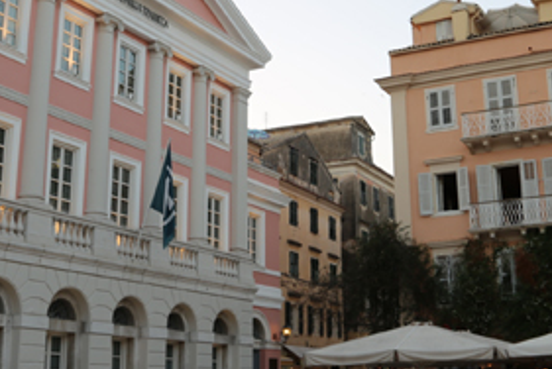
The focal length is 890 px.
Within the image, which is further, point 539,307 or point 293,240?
point 293,240

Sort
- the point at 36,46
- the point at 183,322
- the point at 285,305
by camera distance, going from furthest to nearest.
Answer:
the point at 285,305
the point at 183,322
the point at 36,46

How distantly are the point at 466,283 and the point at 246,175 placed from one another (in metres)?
7.71

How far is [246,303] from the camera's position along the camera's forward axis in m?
26.7

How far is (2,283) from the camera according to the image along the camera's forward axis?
18.9 m

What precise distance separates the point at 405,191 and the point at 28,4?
1529cm

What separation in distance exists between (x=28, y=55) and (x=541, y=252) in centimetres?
1650

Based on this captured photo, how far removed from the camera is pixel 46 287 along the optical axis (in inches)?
770

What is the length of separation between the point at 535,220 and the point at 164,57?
12.8 metres

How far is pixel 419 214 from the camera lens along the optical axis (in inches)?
1210

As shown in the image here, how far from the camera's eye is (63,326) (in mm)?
20406

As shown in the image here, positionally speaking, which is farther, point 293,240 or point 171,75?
point 293,240

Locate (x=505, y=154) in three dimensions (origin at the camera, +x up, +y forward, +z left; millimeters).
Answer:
(1029, 29696, -7715)

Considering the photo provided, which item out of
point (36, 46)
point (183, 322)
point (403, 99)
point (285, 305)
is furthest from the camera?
point (285, 305)

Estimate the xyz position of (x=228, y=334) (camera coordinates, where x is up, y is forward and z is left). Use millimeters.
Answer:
(-4367, 26179, 1369)

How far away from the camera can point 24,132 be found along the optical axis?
66.0 feet

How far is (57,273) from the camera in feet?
65.4

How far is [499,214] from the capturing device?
28.7 meters

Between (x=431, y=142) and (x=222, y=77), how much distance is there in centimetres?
825

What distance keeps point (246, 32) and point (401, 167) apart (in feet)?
24.6

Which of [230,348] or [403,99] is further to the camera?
[403,99]

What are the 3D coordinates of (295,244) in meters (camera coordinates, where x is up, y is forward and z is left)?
(-2.61, 39.12, -0.87)

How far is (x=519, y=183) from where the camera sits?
30.2 metres
